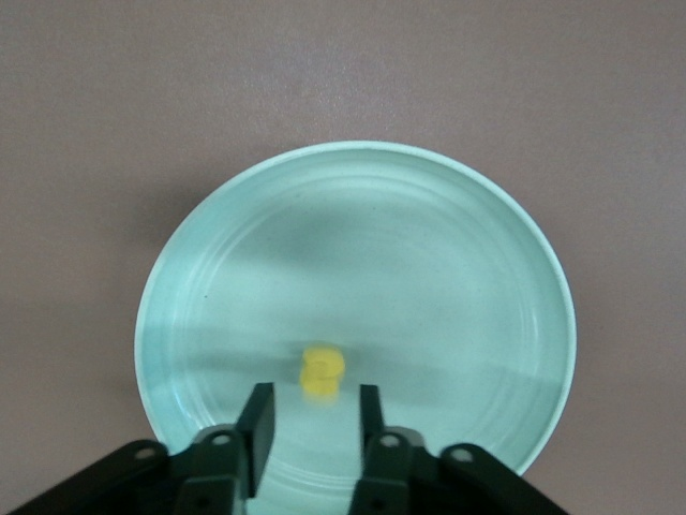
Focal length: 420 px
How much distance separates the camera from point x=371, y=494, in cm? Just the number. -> 8.8
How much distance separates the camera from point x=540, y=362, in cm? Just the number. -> 19.7
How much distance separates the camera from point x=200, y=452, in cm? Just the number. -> 11.0
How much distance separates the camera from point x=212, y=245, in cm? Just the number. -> 18.4
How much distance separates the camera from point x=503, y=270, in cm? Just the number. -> 19.5
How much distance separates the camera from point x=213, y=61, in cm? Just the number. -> 18.1
